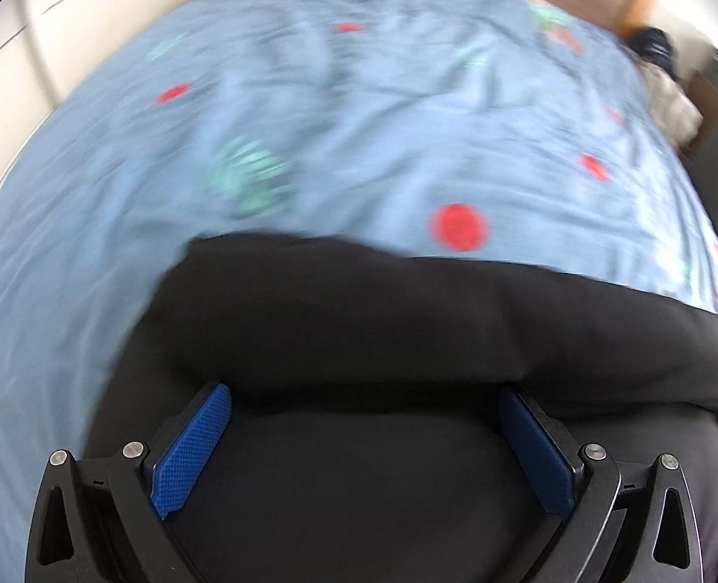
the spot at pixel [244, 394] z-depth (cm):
12
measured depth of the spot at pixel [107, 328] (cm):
17
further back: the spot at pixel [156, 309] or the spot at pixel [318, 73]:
spot at pixel [318, 73]
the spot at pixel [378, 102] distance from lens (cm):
27
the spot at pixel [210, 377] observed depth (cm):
12
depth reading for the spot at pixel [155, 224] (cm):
20
